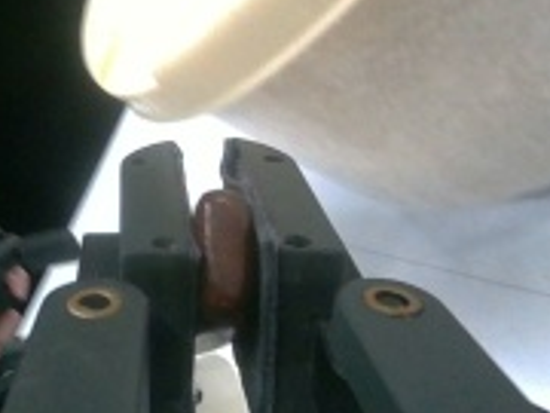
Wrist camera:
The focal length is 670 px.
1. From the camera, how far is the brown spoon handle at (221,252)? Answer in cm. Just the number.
9.0
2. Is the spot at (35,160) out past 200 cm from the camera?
no
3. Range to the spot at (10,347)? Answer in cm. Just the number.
36.2
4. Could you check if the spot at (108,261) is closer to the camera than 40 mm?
no
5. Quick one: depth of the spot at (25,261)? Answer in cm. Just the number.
41.3
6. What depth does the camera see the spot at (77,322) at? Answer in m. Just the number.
0.066
